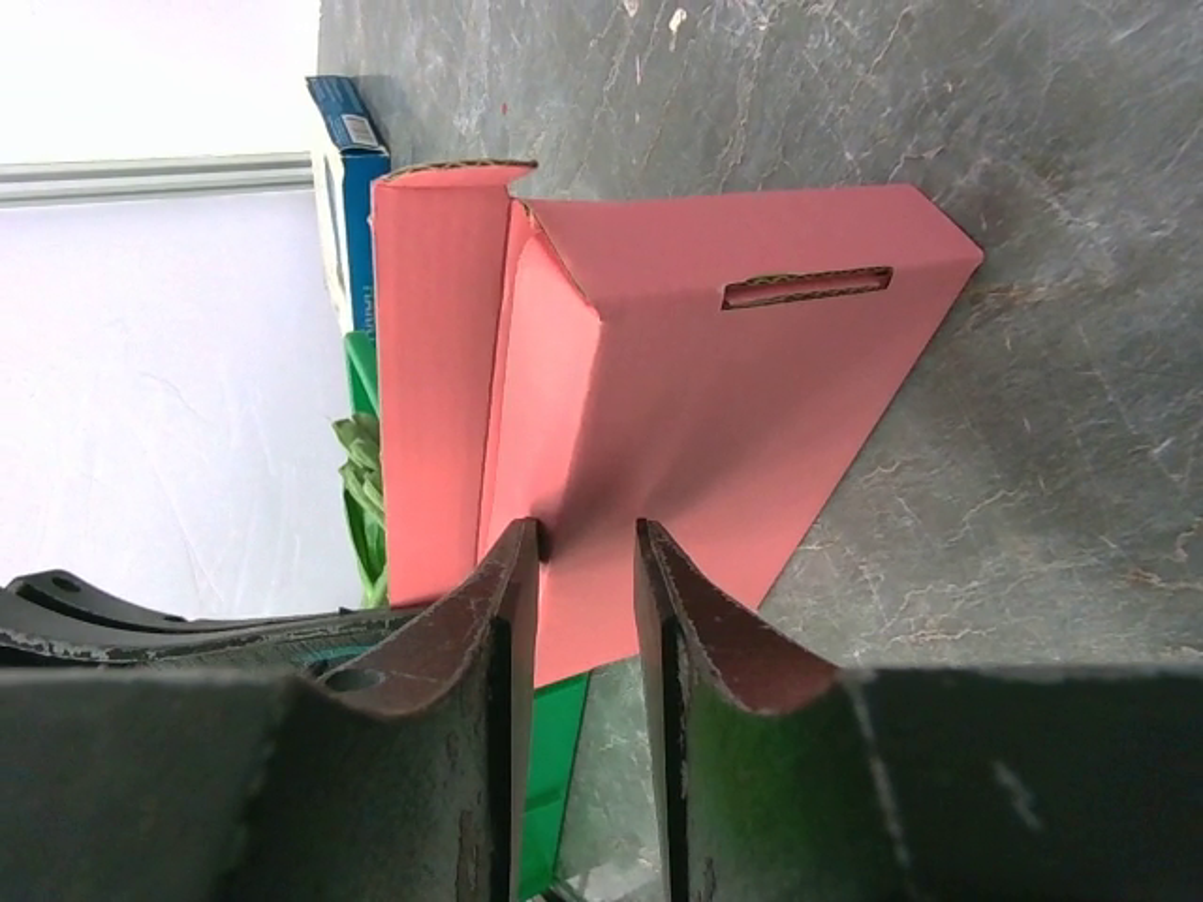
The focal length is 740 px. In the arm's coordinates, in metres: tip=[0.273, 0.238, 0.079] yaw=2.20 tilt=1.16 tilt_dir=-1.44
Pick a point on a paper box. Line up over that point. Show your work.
Paper box: at (687, 361)
Spot straight below the gripper: (611, 535)
Error right in the image ≈ 0.020 m
Error up in the image ≈ 0.043 m
Image right, in the arm's axes = (cos(yaw), sin(yaw)) = (cos(2.20), sin(2.20)) = (-0.589, 0.808)
Image up, in the arm's axes = (-sin(yaw), cos(yaw)) = (-0.808, -0.589)
Move = error right · image right + error up · image up = 0.020 · (-0.589, 0.808) + 0.043 · (-0.808, -0.589) = (-0.047, -0.009) m
Target = tip + move = (0.273, 0.238) + (-0.047, -0.009) = (0.226, 0.229) m
Length of the move = √((-0.047)² + (-0.009)²) = 0.048 m
Already lined up (within 0.02 m)? 0.048 ≥ 0.02, so no
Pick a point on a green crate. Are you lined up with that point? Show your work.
Green crate: at (557, 703)
Spot straight below the gripper: (611, 535)
Error right in the image ≈ -0.148 m
Error up in the image ≈ -0.189 m
Image right, in the arm's axes = (cos(yaw), sin(yaw)) = (cos(2.20), sin(2.20)) = (-0.589, 0.808)
Image up, in the arm's axes = (-sin(yaw), cos(yaw)) = (-0.808, -0.589)
Move = error right · image right + error up · image up = -0.148 · (-0.589, 0.808) + (-0.189) · (-0.808, -0.589) = (0.240, -0.008) m
Target = tip + move = (0.273, 0.238) + (0.240, -0.008) = (0.513, 0.230) m
Length of the move = √(0.240² + (-0.008)²) = 0.240 m
Lined up (within 0.02 m)? 0.240 ≥ 0.02, so no
